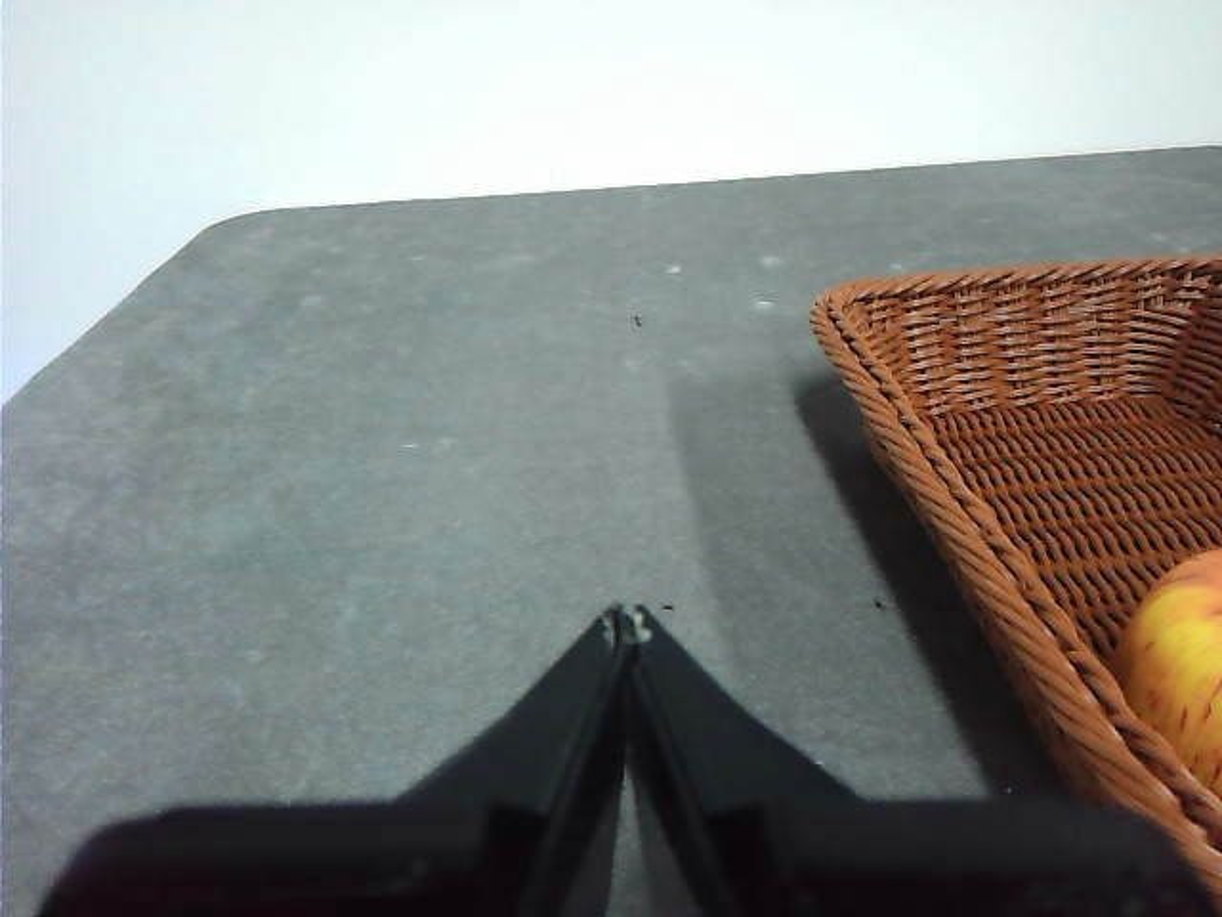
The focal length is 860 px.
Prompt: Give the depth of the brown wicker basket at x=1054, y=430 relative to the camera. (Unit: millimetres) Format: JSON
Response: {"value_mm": 365}

